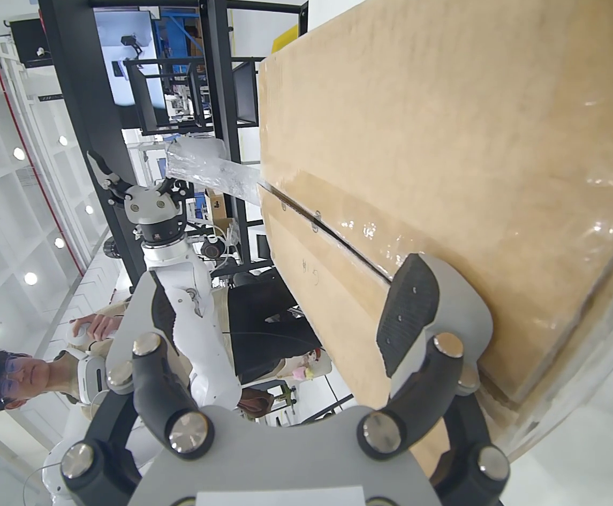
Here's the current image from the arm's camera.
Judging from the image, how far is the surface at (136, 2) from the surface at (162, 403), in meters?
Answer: They're about 1.006 m apart.
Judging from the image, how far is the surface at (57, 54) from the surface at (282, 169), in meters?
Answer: They're about 0.598 m apart.
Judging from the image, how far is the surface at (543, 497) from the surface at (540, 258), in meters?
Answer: They're about 0.322 m apart.
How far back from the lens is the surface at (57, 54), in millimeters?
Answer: That's 438 mm.
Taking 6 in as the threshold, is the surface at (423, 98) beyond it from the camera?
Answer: no
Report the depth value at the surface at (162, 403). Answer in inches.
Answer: 2.4 in.
